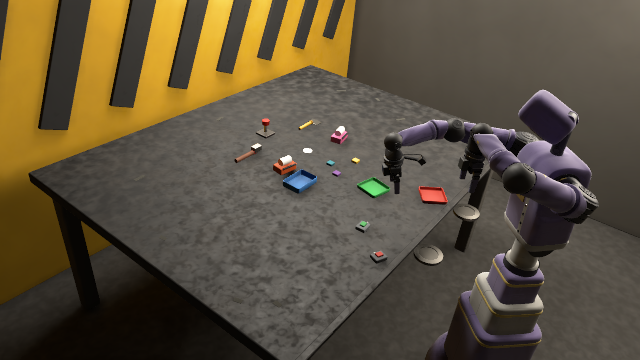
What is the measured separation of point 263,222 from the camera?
72.18 inches

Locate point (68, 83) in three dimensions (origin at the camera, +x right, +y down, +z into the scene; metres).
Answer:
(-1.124, -0.431, 2.179)

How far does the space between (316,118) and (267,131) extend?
319 millimetres

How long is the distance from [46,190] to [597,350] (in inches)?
104.28

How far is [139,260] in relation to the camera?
5.385 feet

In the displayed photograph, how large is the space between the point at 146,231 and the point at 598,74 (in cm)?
278.1

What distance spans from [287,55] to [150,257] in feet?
6.90

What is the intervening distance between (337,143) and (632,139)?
1.97 meters

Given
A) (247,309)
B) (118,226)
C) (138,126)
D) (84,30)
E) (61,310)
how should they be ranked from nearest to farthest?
1. (247,309)
2. (118,226)
3. (84,30)
4. (61,310)
5. (138,126)

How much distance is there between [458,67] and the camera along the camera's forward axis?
11.584 feet

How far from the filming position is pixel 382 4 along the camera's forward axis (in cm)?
369.7

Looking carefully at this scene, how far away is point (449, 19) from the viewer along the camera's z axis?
3430 mm

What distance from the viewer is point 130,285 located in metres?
2.54

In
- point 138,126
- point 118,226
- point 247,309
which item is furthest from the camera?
point 138,126

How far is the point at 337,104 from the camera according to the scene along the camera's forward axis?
2763 mm

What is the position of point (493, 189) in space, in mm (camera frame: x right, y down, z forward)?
(1282, 70, 3602)

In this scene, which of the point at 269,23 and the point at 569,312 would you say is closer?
the point at 569,312

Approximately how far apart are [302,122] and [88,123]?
1046mm

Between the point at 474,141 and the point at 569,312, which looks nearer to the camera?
the point at 474,141

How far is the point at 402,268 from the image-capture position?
2819 millimetres

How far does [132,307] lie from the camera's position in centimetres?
242.7

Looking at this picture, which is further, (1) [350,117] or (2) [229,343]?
(1) [350,117]

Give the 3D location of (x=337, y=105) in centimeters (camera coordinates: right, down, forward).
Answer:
(9.9, -42.1, 275.2)
